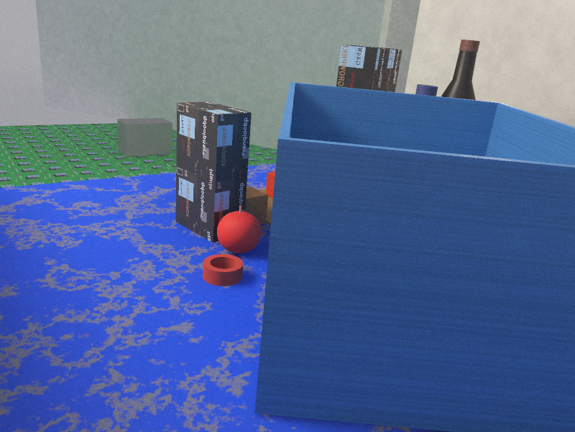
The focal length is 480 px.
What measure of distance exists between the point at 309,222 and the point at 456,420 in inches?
8.02

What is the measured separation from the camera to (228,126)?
633mm

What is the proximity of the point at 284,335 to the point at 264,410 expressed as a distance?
0.07 m

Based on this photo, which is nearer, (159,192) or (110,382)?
(110,382)

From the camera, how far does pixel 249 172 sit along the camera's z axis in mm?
1035

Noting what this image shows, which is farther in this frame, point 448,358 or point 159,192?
point 159,192

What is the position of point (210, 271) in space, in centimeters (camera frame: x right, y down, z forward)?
(-9.0, 6.5, 56.3)

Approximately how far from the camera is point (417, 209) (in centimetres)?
31.7

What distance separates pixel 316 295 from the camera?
0.34m

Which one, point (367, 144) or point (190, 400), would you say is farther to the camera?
point (367, 144)

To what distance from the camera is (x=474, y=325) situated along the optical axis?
0.35 metres

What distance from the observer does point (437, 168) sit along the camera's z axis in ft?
1.00

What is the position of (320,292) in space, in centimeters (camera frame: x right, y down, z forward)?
(2.3, 5.4, 34.0)

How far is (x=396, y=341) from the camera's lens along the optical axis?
353mm

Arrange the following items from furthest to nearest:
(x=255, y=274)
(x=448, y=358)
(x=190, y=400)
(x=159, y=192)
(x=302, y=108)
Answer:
(x=159, y=192) > (x=302, y=108) > (x=255, y=274) > (x=190, y=400) > (x=448, y=358)

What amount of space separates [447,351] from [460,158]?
5.77 inches

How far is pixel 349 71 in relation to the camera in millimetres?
742

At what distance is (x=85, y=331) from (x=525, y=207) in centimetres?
39.8

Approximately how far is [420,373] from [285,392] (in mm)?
104

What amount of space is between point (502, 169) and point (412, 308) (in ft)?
0.37

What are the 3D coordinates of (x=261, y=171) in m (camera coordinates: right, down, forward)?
(-0.056, -0.099, 1.055)

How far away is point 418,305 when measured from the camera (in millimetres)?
342

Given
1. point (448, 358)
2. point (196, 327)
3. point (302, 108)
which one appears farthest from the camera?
point (302, 108)
